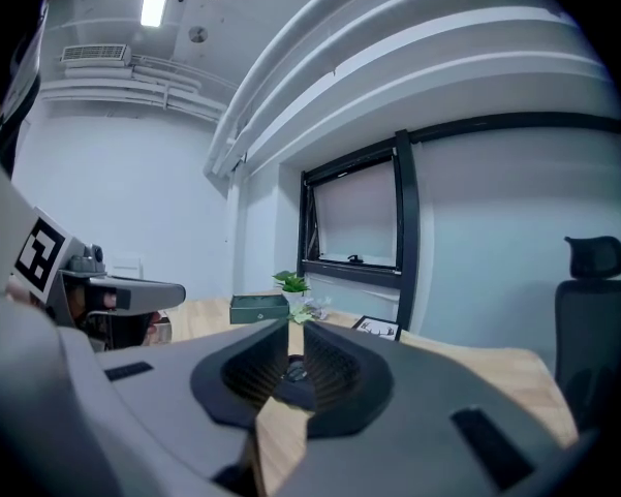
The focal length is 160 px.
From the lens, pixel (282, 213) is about 131 centimeters away.
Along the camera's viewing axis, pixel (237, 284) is 171 centimeters out.
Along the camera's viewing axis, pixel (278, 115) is 88 centimeters out.
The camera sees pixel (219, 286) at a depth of 177 centimeters.
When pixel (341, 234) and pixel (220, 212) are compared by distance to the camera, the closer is pixel (341, 234).
